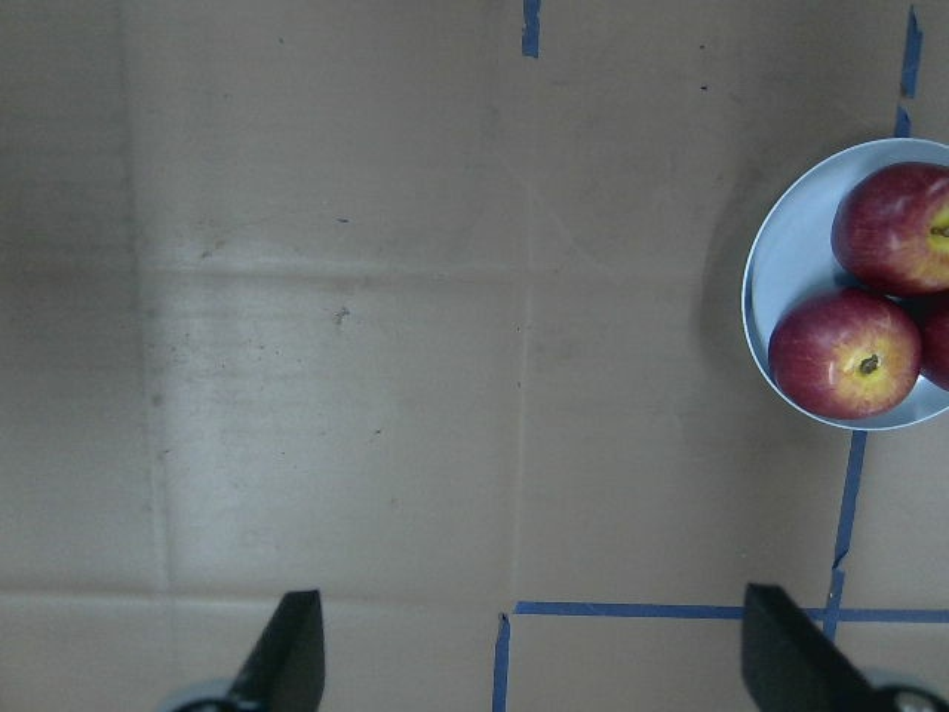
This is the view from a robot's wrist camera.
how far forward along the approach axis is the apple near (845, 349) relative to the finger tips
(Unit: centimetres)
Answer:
23.2 cm
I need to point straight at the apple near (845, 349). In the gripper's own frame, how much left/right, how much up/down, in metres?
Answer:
right: 0.195 m; up: 0.041 m
